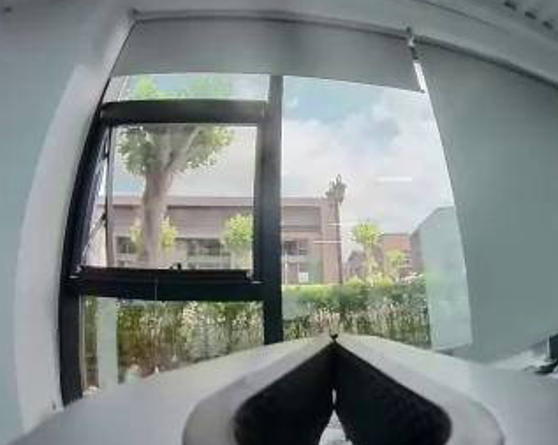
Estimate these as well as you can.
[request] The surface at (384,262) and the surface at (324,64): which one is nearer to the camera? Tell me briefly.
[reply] The surface at (384,262), it seems.
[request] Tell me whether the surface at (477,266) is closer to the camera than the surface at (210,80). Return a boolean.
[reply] true
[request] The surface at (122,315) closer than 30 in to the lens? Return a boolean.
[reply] false
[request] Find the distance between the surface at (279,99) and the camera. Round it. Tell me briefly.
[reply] Roughly 48 in.
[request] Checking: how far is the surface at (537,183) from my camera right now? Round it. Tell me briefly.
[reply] 44 in from the camera.
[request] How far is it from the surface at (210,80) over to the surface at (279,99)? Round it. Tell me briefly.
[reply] Just about 16 in.
